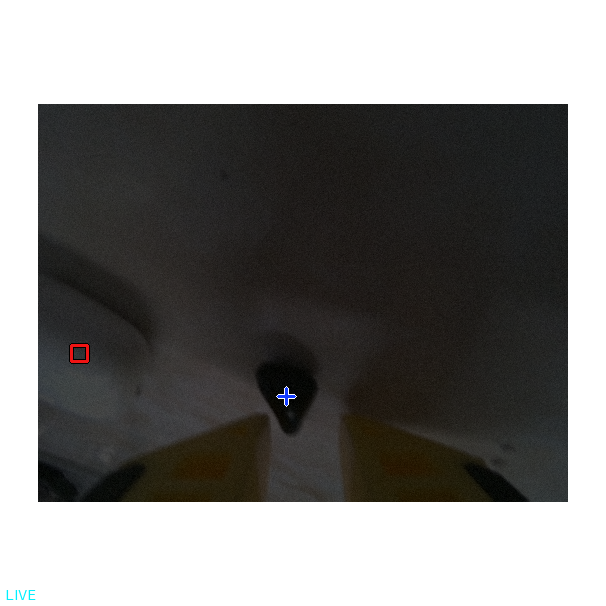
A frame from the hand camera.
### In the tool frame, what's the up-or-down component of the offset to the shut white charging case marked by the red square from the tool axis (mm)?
up by 28 mm

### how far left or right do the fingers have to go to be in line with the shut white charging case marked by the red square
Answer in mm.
left by 56 mm

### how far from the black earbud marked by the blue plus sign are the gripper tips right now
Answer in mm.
17 mm

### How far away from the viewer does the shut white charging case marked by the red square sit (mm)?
79 mm

